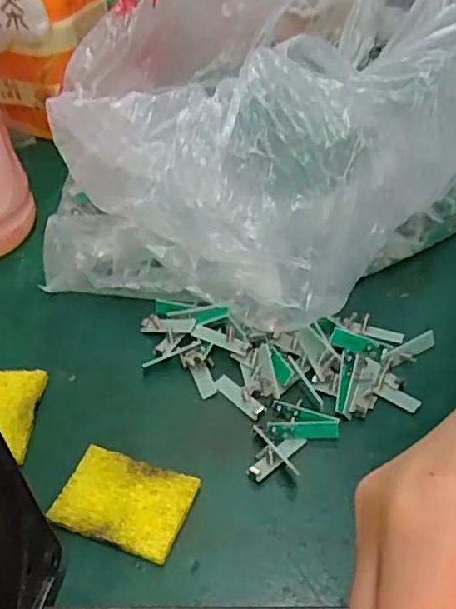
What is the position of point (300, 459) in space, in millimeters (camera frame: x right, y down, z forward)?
(33, 71, 277)

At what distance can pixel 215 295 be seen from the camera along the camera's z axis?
0.329 m

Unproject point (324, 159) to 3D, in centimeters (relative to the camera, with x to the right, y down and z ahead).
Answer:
(3.9, -5.7, 27.5)

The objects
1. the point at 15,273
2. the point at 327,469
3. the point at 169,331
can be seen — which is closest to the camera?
the point at 327,469

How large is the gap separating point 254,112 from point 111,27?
0.357 feet

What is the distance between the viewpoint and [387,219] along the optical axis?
0.310m

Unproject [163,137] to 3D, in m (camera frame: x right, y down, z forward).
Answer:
(-0.028, -0.070, 0.292)

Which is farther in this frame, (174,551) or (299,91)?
(299,91)

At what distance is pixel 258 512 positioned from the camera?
25.8 centimetres

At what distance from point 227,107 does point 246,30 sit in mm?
117

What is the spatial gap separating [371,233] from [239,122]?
3.12 inches

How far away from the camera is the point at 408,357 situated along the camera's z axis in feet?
1.035

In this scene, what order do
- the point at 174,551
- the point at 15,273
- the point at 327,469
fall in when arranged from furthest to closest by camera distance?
the point at 15,273 > the point at 327,469 > the point at 174,551

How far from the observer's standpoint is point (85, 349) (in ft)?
1.106

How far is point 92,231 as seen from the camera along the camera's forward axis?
36.6 cm

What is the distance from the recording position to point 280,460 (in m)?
0.271

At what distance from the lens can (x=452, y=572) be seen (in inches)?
5.55

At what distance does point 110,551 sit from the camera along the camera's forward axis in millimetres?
245

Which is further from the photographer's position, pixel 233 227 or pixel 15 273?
pixel 15 273

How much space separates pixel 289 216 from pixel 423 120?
71 millimetres

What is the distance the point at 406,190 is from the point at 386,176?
0.016 meters

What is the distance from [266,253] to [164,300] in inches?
3.10

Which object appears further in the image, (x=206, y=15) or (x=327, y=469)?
(x=206, y=15)
